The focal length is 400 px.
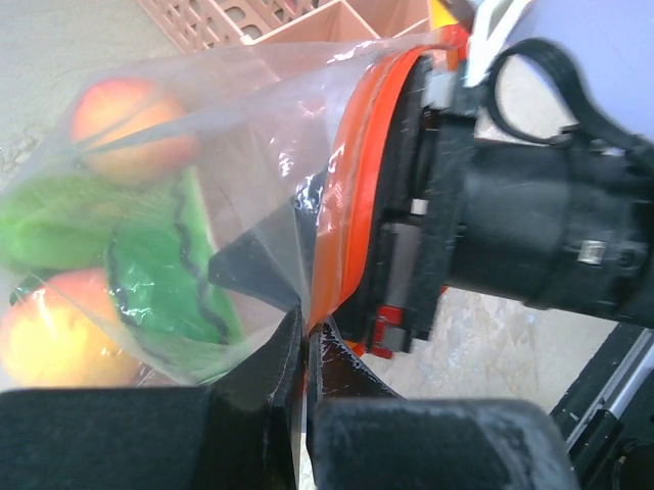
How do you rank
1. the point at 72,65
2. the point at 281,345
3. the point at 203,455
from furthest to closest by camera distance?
the point at 72,65 → the point at 281,345 → the point at 203,455

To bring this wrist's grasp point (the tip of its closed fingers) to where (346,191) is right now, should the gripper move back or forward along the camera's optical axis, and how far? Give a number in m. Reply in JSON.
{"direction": "back", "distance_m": 0.033}

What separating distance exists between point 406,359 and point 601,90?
0.368 m

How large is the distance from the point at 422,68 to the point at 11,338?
240 mm

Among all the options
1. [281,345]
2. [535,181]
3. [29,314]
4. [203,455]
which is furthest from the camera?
[29,314]

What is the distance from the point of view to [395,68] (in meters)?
0.116

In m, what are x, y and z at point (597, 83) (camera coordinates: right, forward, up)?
(0.287, 0.425, 0.179)

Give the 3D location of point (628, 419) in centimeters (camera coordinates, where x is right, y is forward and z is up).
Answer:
(24.8, 32.9, -14.3)

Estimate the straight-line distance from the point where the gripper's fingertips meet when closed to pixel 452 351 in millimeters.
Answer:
204

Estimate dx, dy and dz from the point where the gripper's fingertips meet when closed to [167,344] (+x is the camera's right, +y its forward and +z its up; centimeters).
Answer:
(-7.9, 6.0, -2.6)

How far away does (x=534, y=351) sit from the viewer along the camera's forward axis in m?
0.332

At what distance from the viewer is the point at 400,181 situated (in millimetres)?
123

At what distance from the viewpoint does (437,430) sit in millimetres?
31

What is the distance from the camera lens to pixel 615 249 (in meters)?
0.117

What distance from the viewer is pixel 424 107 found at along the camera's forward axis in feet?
0.390

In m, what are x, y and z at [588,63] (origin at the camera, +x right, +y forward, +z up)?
(0.274, 0.420, 0.198)

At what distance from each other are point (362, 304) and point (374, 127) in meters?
0.057

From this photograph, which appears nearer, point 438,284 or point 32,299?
point 438,284

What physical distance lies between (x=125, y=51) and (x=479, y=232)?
335 millimetres

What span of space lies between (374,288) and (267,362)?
1.99 inches

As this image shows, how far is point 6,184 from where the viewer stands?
0.275 m

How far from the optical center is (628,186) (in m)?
0.120

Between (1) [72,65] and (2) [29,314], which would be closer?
(2) [29,314]

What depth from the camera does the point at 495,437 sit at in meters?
0.030

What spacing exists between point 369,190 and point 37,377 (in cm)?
21.2

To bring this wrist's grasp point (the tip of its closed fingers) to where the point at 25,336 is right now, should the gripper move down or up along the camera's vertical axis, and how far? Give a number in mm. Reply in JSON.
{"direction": "down", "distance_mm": 22}

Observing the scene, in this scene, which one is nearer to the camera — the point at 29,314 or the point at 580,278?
the point at 580,278
